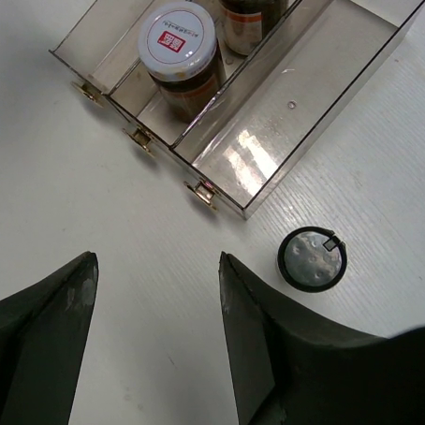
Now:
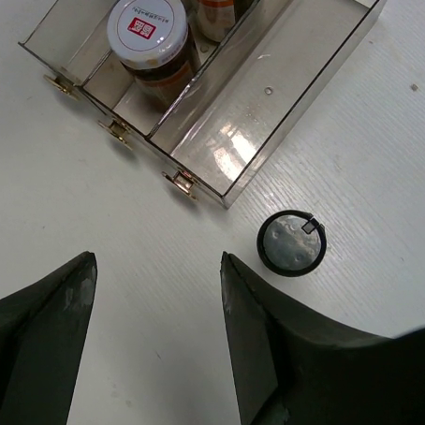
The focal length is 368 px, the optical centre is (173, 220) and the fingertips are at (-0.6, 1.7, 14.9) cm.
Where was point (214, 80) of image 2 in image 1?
[239, 92]
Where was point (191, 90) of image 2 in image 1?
[216, 102]
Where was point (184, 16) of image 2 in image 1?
[213, 31]
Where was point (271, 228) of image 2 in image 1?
[292, 244]
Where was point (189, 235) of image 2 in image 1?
[207, 244]
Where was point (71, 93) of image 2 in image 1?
[97, 100]
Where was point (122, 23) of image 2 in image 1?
[152, 36]
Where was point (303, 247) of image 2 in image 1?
[324, 264]
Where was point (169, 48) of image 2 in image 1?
[198, 62]
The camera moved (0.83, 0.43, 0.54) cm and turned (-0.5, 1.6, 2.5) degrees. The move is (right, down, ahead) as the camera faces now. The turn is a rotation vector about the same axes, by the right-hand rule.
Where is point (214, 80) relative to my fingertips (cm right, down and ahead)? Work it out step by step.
Same point in image 1: (239, 92)
Lens distortion: small
Without the rotation = (239, 92) rotated by (0.5, -1.6, -2.5) degrees = (223, 86)
Disparity in x = 223 - 214 = 9 px, too small to triangulate
Estimated depth ≈ 34.7 cm
Right of the camera ≈ 3.9 cm
Down from the camera ≈ -13.4 cm
Offset = (right, down, depth) - fingertips = (3.9, -13.4, 34.7) - (-0.6, 1.7, 14.9) = (4.5, -15.1, 19.8) cm
If I closed now, would that point be between the fingertips? no
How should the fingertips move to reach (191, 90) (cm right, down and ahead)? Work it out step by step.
Same point in image 1: (216, 102)
Lens distortion: small
Without the rotation = (216, 102) rotated by (0.5, -1.6, -2.5) degrees = (200, 97)
Disparity in x = 200 - 191 = 9 px, too small to triangulate
Estimated depth ≈ 30.1 cm
Right of the camera = (x - centre x) × depth / focal length = (191 - 173) × 30.1 / 368 = 1.5 cm
Down from the camera = (y - centre y) × depth / focal length = (90 - 220) × 30.1 / 368 = -10.6 cm
Offset = (right, down, depth) - fingertips = (1.5, -10.6, 30.1) - (-0.6, 1.7, 14.9) = (2.1, -12.3, 15.2) cm
If I closed now, would that point be between the fingertips? no
